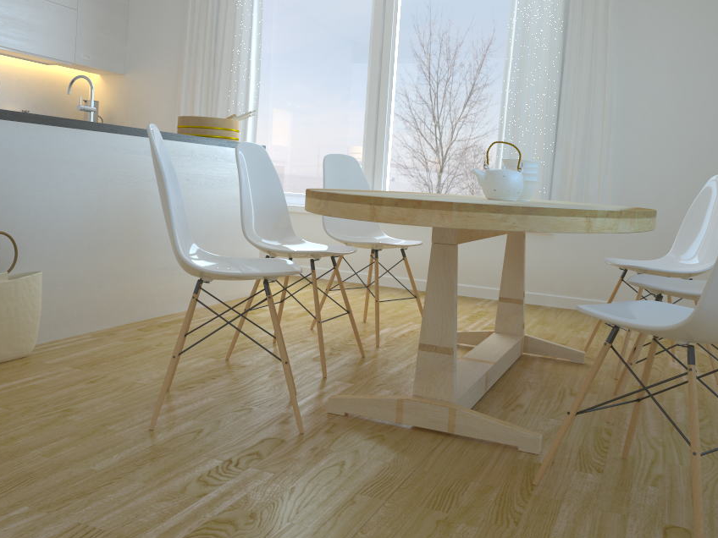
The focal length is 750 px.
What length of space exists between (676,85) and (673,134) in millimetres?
310

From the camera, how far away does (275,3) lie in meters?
5.82

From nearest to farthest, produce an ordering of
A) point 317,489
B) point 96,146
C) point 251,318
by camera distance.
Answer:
point 317,489
point 96,146
point 251,318

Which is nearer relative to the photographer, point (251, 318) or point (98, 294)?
point (98, 294)

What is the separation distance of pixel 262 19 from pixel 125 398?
13.3 ft

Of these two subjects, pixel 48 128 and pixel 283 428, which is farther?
pixel 48 128

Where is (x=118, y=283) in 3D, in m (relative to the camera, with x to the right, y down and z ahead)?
(-1.14, 0.07, 3.54)

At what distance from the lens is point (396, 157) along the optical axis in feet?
18.2

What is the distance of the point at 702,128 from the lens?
185 inches

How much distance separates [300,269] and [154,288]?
5.46 feet

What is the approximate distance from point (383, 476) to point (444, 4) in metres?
4.16

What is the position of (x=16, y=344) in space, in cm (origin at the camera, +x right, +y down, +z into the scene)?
(-130, 29, 283)

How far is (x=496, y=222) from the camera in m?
1.91

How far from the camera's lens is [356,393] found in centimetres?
273

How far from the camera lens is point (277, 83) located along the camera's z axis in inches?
231

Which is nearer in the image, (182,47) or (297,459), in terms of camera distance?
(297,459)

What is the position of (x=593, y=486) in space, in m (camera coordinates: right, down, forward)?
(0.62, 0.57, 2.04)

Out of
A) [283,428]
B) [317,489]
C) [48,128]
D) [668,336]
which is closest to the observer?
[668,336]

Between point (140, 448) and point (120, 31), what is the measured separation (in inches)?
198

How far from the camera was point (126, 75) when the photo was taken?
6.30 m

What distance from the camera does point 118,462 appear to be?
196cm

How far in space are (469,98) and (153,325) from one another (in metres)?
2.86

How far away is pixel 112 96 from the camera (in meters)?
6.37
